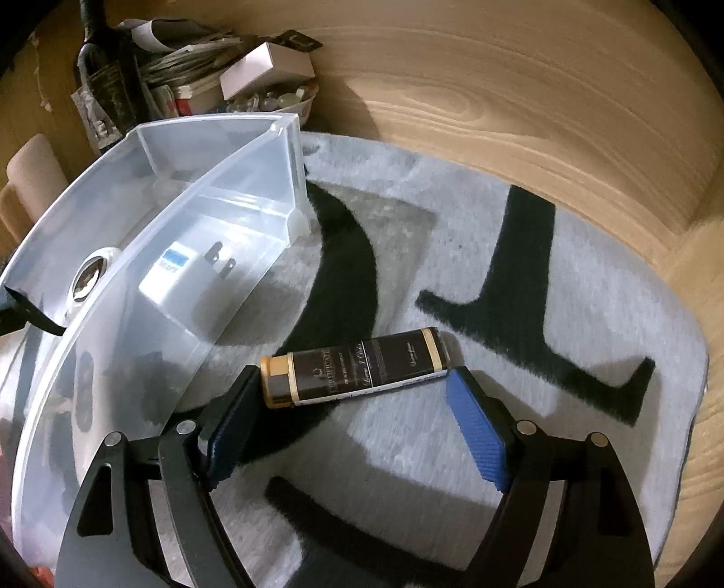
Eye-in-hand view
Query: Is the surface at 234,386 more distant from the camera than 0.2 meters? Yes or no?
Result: No
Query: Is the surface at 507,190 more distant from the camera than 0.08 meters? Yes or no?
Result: Yes
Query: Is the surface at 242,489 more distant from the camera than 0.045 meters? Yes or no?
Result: Yes
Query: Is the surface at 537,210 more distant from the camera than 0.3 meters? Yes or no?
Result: No
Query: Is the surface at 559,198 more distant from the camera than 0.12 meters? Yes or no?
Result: Yes
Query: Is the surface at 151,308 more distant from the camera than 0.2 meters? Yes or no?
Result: No
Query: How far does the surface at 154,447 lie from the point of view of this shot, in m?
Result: 0.060
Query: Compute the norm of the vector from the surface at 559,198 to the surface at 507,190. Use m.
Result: 0.089
